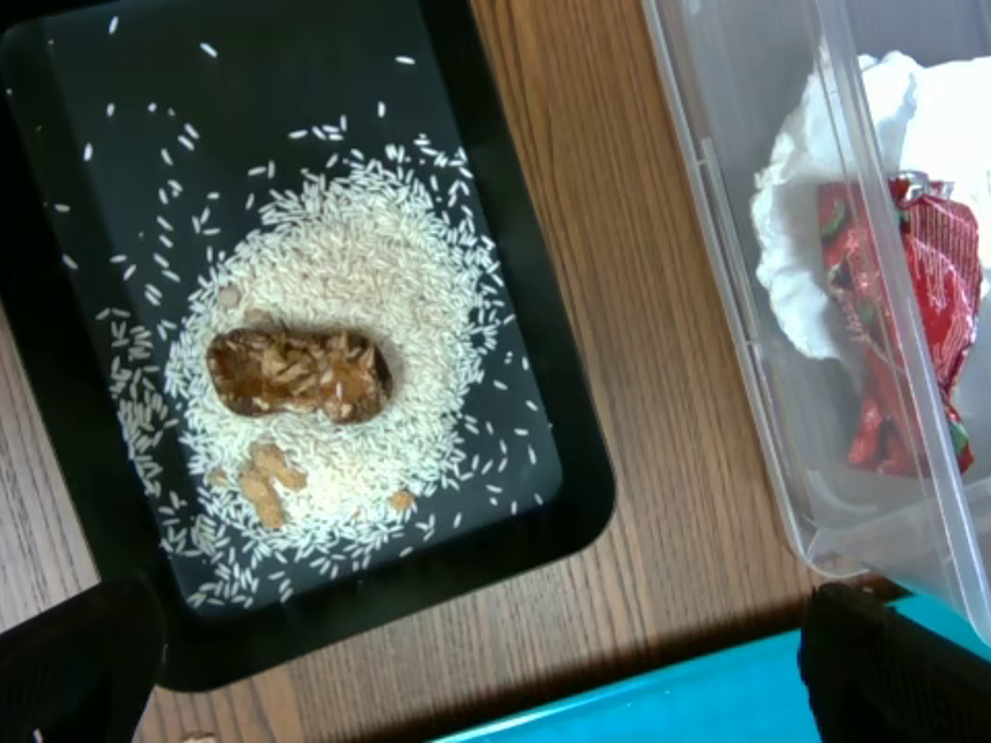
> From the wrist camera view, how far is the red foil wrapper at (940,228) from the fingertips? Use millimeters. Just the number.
261
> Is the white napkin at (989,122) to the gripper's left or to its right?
right
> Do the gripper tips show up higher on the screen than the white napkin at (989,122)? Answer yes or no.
No.
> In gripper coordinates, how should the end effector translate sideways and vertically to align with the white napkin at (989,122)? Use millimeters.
right: 225, up: 43
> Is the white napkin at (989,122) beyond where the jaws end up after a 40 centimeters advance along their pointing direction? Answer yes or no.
No.
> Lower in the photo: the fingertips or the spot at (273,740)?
The spot at (273,740).
